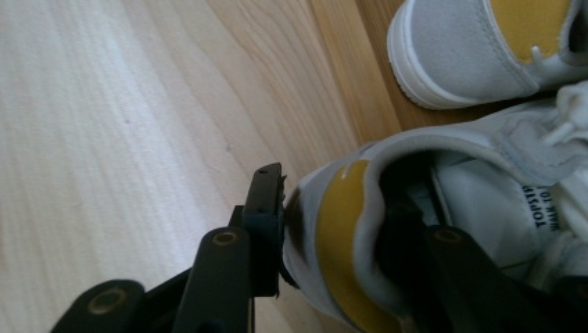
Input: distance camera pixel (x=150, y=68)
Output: 146 millimetres
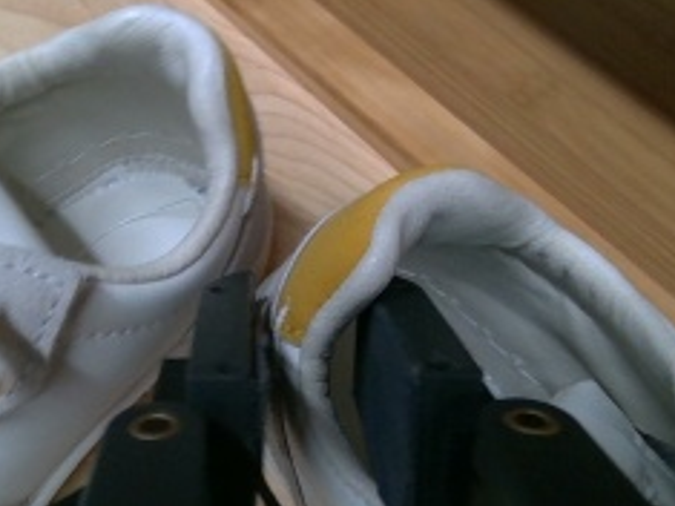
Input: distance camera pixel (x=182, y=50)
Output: 105 millimetres
